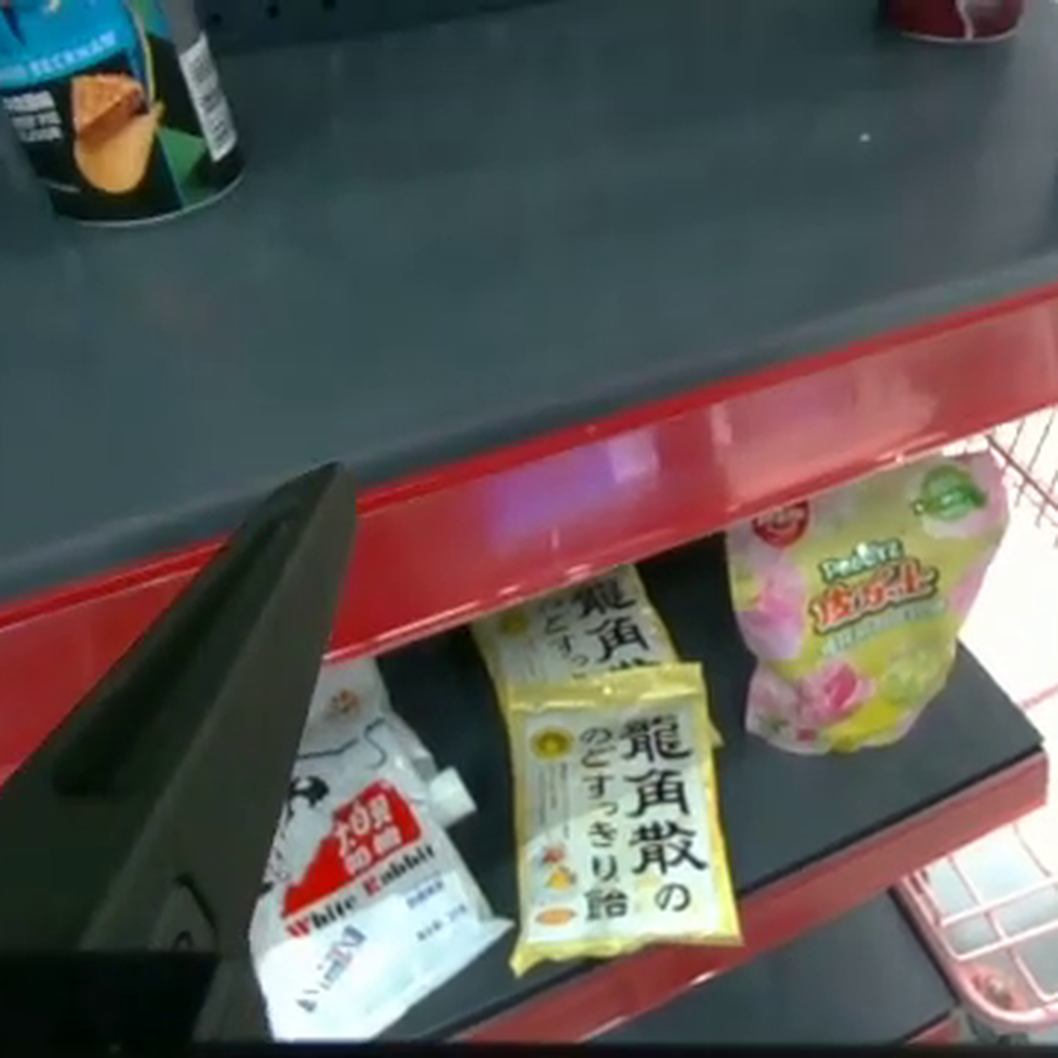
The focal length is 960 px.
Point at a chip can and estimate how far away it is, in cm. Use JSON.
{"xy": [95, 63], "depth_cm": 28.6}
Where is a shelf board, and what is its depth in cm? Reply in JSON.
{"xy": [645, 260], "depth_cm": 30.2}
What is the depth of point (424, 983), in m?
0.539
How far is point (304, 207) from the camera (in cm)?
33.2
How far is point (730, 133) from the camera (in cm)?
36.7
